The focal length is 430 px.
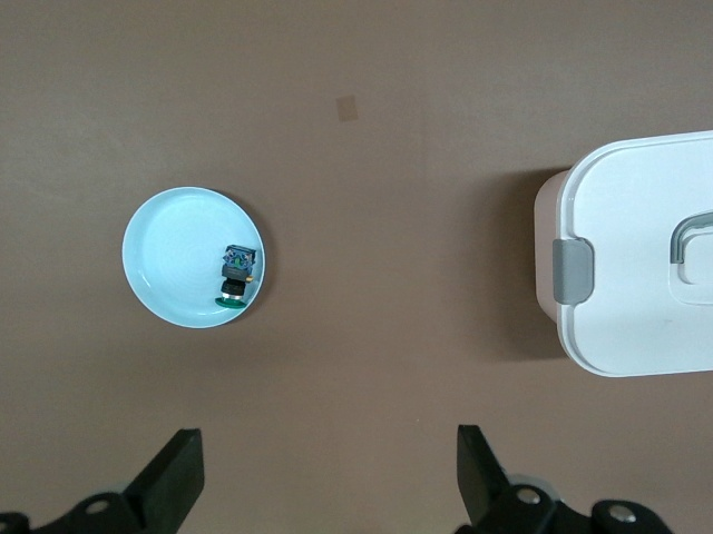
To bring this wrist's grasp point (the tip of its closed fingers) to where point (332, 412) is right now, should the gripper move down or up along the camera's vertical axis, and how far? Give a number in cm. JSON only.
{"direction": "down", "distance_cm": 13.8}

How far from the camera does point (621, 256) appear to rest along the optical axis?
0.414 m

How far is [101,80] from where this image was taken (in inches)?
21.12

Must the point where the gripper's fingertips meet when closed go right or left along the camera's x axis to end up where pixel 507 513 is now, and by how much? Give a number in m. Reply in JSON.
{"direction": "right", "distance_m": 0.044}

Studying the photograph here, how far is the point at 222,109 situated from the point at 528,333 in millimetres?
499

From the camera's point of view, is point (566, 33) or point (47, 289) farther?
point (47, 289)

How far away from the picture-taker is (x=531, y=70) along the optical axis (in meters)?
0.529

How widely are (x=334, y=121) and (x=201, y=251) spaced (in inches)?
9.61

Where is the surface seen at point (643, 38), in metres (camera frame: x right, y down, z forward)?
(0.345, -0.285, 0.521)

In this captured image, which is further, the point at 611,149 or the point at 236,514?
the point at 236,514

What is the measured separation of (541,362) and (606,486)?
0.730ft

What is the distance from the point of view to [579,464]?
622mm

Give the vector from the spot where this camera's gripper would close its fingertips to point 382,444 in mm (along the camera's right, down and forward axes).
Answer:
(43, 187, 456)

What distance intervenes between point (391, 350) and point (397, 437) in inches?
5.19

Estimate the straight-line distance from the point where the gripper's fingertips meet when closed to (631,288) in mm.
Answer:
380

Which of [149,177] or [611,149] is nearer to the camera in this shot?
[611,149]

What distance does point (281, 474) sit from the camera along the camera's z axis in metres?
0.631

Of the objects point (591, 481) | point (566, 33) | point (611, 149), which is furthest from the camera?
point (591, 481)

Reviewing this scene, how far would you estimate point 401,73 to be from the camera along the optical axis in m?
0.532

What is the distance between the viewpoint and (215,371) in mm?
604

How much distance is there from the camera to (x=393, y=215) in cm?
56.3

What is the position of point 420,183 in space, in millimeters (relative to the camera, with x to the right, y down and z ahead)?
(78, -114, 555)

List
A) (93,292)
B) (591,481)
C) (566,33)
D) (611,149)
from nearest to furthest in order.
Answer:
(611,149)
(566,33)
(93,292)
(591,481)

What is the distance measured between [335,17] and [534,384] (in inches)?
21.55

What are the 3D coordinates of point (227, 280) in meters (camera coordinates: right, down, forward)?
(-0.169, 0.012, 0.550)

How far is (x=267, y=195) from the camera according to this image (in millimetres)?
560

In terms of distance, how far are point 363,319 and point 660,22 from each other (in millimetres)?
517
